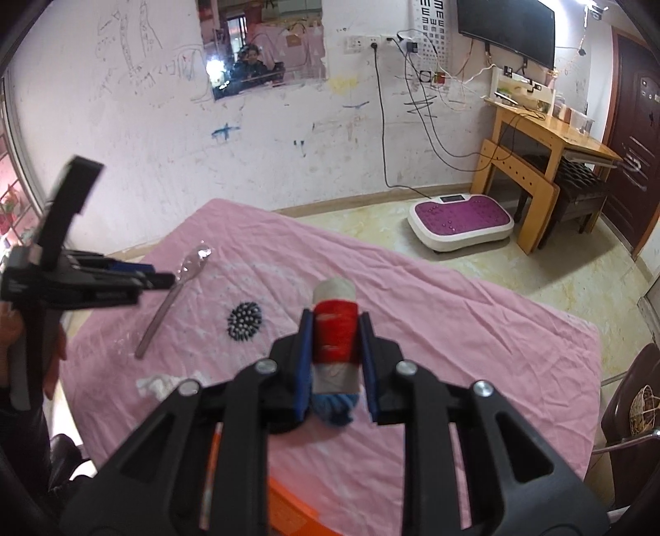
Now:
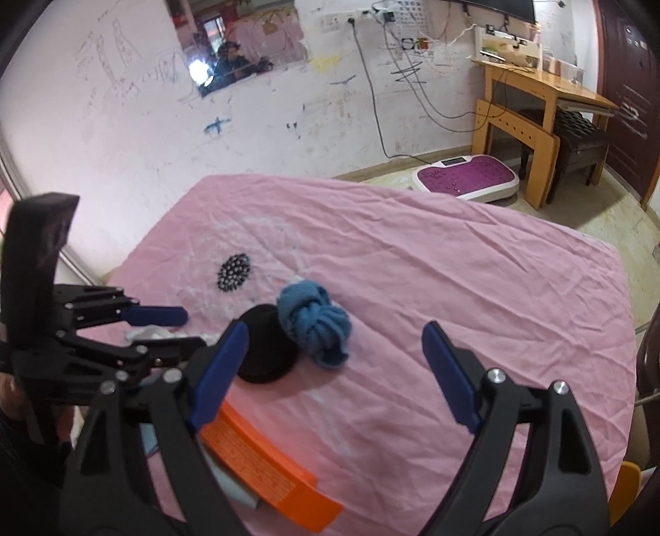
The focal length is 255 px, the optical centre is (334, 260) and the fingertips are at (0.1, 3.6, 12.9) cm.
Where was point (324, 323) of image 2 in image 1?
[339, 396]
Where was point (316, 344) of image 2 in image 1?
[328, 411]
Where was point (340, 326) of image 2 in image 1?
[351, 399]
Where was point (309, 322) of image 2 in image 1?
[326, 395]
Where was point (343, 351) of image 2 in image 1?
[350, 416]
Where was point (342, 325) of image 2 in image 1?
[353, 398]
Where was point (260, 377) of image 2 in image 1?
[272, 429]
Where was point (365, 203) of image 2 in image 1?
[376, 268]
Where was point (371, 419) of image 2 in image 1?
[367, 470]
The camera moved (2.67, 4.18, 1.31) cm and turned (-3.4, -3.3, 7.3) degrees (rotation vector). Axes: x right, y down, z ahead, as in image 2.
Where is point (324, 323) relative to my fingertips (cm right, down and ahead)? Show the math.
In image 1: (339, 396)
Lens distortion: too large to triangulate
Depth: about 13.6 cm
Right of the camera = (x - centre x) * depth / focal length = (324 - 334) * 13.6 / 255 = -0.5 cm
Down from the camera = (y - centre y) * depth / focal length = (323 - 260) * 13.6 / 255 = 3.4 cm
From the fingertips = (right, down, depth) - fingertips = (-0.5, 3.4, 13.6) - (0.1, 3.6, 12.9) = (-0.6, -0.2, 0.7) cm
If I closed now, would that point be between the fingertips? maybe
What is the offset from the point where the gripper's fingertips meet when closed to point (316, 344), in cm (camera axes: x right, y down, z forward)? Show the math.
In image 1: (328, 411)
Lens distortion: too large to triangulate
Depth: about 13.5 cm
Right of the camera: about -1.0 cm
Down from the camera: about 4.7 cm
From the fingertips = (right, down, depth) - fingertips = (-1.0, 4.7, 13.5) - (0.1, 3.6, 12.9) = (-1.1, 1.1, 0.6) cm
If I closed now, would that point be between the fingertips? maybe
